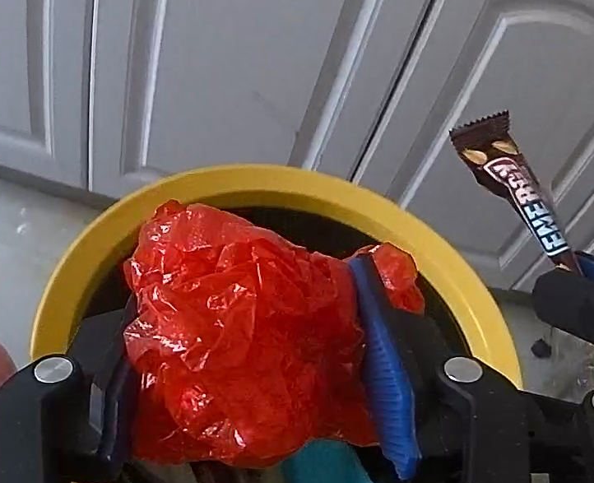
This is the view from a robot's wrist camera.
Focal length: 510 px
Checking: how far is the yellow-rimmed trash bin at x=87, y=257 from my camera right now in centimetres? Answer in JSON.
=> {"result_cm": 25.7}
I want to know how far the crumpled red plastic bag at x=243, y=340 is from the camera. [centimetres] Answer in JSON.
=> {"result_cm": 9.1}
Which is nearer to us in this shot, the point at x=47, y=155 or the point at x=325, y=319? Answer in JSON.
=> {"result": "point at x=325, y=319"}
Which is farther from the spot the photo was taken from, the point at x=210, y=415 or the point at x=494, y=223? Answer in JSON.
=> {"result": "point at x=494, y=223"}
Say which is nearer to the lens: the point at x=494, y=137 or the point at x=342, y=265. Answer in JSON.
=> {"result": "point at x=342, y=265"}
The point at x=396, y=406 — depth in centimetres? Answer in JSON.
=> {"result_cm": 8.2}
